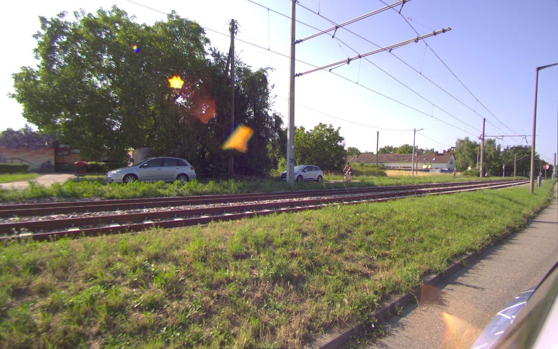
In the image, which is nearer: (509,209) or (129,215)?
(129,215)

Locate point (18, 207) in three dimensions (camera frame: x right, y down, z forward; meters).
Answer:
(-6.44, 0.88, 7.23)

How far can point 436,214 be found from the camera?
293 inches

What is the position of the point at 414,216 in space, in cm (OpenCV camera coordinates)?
(318, 99, 659)

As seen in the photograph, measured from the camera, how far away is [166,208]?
7.48m

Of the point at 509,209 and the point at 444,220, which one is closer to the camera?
the point at 444,220

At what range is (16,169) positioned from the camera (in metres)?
28.8

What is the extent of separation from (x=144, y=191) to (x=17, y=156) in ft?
118

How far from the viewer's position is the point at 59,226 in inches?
203

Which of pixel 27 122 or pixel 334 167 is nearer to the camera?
pixel 27 122

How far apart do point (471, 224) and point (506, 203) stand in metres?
6.12

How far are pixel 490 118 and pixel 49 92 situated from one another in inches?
2410

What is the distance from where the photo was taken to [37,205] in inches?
292

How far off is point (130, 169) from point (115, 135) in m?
7.92

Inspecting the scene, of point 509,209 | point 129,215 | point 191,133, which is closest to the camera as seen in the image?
point 129,215

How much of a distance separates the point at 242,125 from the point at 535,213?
16.8 m

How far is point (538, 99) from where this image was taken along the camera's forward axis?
780 inches

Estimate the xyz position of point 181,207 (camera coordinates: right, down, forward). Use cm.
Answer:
(-246, 93, 760)

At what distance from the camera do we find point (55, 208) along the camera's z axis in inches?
254

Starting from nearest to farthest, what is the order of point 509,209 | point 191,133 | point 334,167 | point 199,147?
point 509,209, point 191,133, point 199,147, point 334,167

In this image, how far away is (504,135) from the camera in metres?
48.9

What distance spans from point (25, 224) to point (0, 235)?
35 centimetres

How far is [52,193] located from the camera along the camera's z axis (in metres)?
8.57
